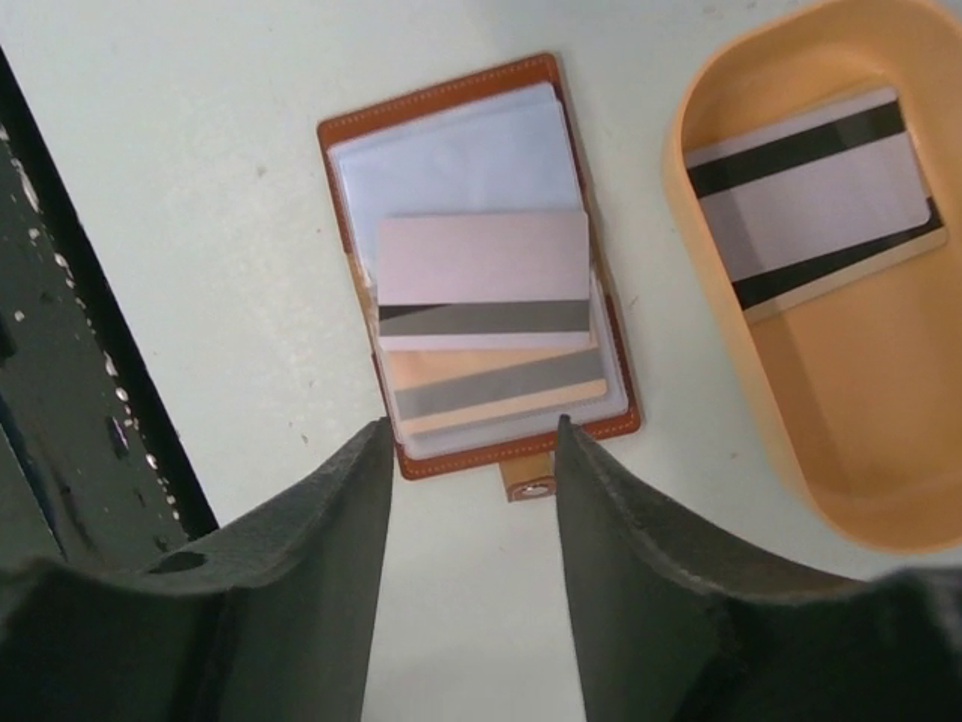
what sideways move puts the gripper in line with the card holder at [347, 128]? Answer: left: 2 in
Is the orange tray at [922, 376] less than 16 in from the gripper's fingertips? Reply YES or NO. Answer: YES
How far ahead of the fingertips, along the approach axis, is the card holder? Answer: approx. 7 in
